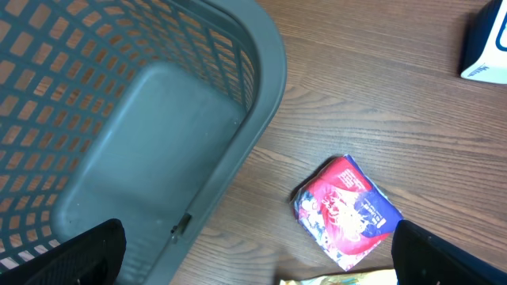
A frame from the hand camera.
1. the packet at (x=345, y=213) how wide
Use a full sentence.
The breadth of the packet at (x=345, y=213) is about 121 millimeters.
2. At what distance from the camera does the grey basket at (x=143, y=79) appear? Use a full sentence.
The grey basket at (x=143, y=79) sits 456 millimeters from the camera.
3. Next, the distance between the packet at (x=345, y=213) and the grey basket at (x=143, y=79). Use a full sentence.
Taking depth into account, the packet at (x=345, y=213) and the grey basket at (x=143, y=79) are 403 millimeters apart.
